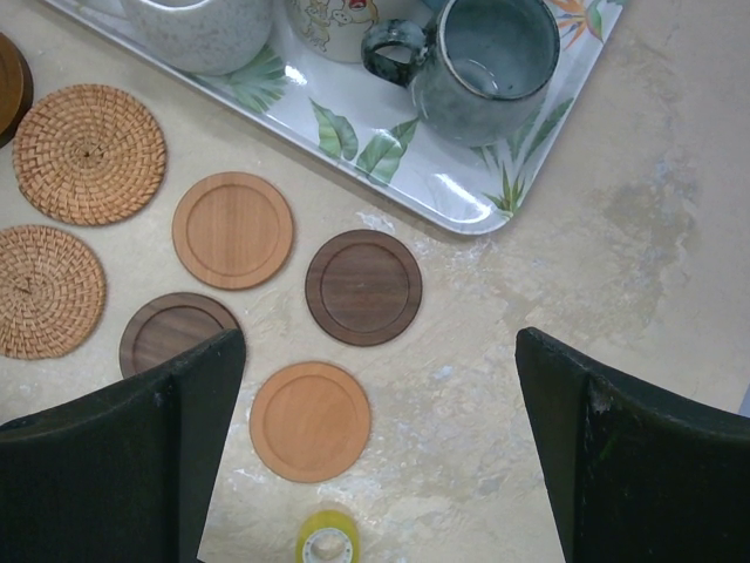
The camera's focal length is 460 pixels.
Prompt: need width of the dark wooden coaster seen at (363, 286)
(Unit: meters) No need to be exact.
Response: I'd put it at 0.09 meters.

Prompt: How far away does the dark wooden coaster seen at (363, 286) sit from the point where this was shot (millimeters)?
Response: Looks like 356 millimeters.

